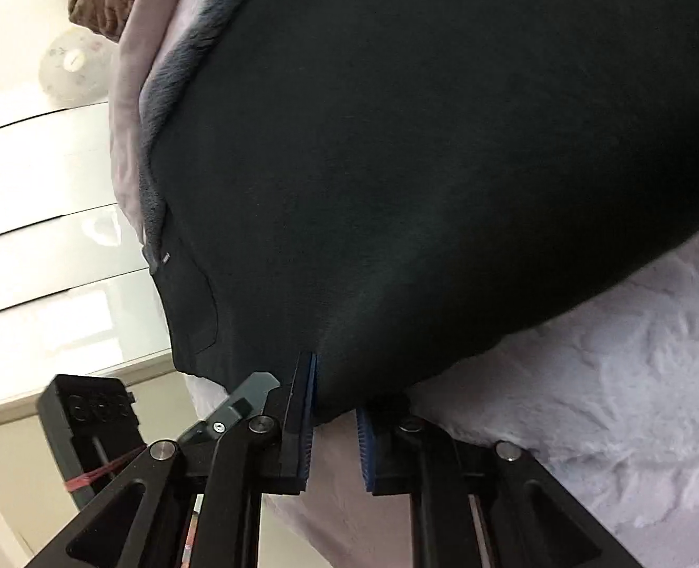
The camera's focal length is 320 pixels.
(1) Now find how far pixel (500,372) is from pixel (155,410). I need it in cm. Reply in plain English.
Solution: roughly 165.2 centimeters
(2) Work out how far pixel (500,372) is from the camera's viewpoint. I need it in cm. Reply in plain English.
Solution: The camera is 7.1 centimeters from pixel (500,372).
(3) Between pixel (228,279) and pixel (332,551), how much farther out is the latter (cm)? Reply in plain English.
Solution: 3.1 centimeters.
